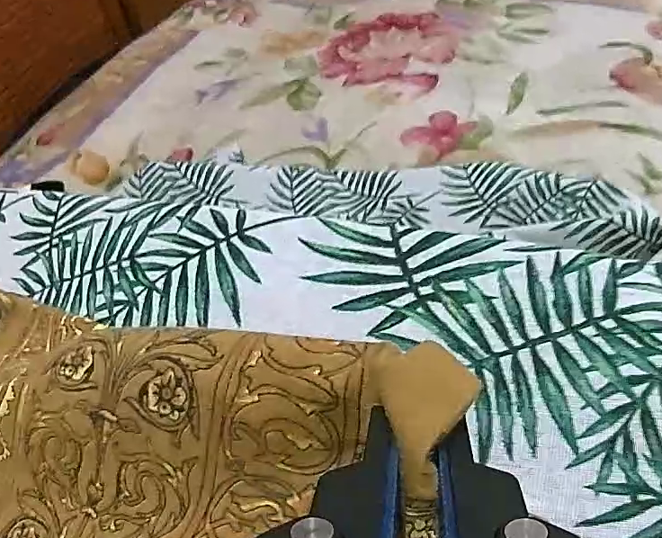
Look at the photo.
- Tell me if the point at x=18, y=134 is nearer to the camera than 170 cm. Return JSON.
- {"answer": true}
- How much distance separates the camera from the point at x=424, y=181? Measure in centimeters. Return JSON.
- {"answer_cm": 50.3}
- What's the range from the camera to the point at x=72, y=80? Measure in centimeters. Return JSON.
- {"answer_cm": 103.1}
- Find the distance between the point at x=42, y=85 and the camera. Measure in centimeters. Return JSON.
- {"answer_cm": 101.2}
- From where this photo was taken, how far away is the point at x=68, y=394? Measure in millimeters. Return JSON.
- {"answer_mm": 152}
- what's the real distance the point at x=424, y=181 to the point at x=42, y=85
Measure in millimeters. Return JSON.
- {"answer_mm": 914}
